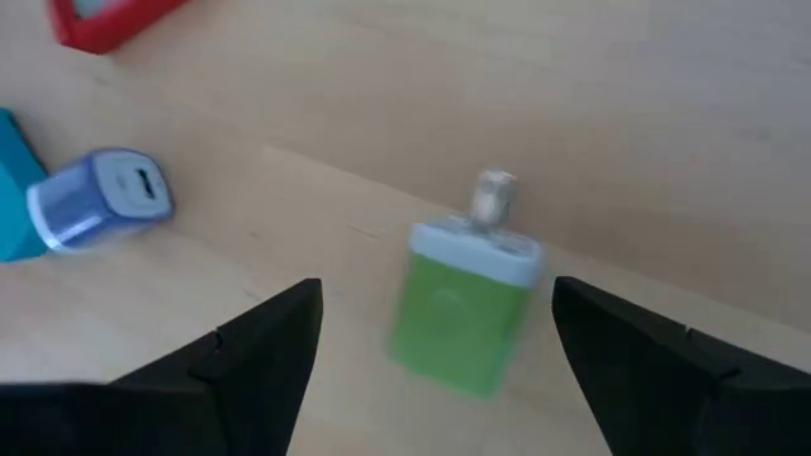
Q1. How much lateral travel brings the tool tip in line with the green charger block at column 459, row 308, in inches? Return JSON. Count right as positive.
A1. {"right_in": 0.1}

Q2. How far must the arm move sideways so the gripper is aligned with the lavender block at column 99, row 199, in inches? Return JSON. Use signs: + is right.
A2. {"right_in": -4.5}

Q3. Teleop check — nudging the hand 3 in forward, would it still be short of the lavender block at column 99, row 199? Return JSON.
A3. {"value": false}

